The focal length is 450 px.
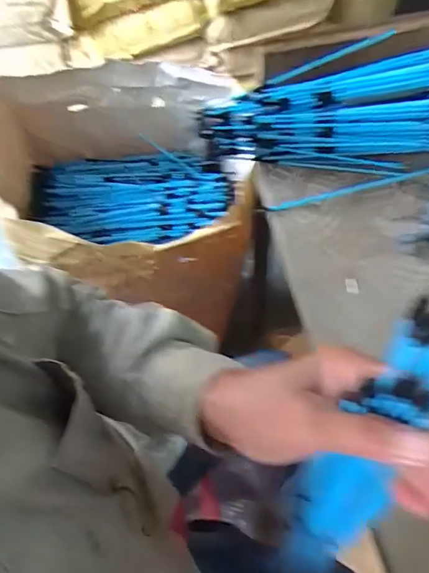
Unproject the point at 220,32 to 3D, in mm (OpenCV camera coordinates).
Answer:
(18, -754, 1342)

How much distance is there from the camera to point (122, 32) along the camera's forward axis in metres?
1.335

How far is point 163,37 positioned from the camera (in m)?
1.357

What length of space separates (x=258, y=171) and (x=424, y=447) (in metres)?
0.374

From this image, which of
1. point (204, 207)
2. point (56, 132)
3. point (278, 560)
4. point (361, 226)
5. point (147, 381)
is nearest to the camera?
point (147, 381)

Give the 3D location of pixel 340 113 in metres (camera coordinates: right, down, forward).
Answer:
(0.129, -0.177, 0.462)

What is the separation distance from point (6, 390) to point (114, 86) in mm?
597

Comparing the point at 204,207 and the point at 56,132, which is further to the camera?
the point at 56,132

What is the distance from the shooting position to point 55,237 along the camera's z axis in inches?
21.83

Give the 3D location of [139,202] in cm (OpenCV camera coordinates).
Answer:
(-12.2, -13.7, 73.6)

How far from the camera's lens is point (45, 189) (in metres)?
0.725

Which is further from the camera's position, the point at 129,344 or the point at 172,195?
the point at 172,195

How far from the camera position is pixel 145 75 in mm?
709

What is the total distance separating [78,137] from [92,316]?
56.1 centimetres

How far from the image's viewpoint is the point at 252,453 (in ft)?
0.848

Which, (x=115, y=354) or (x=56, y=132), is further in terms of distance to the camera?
(x=56, y=132)

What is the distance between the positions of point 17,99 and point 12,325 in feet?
1.862

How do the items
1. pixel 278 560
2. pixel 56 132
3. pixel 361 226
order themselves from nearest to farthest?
pixel 361 226 < pixel 278 560 < pixel 56 132

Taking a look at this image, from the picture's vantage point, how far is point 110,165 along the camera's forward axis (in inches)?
31.40

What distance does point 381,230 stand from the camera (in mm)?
464

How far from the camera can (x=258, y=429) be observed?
0.241 meters

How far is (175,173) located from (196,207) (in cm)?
11.0

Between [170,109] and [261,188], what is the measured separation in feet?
1.046
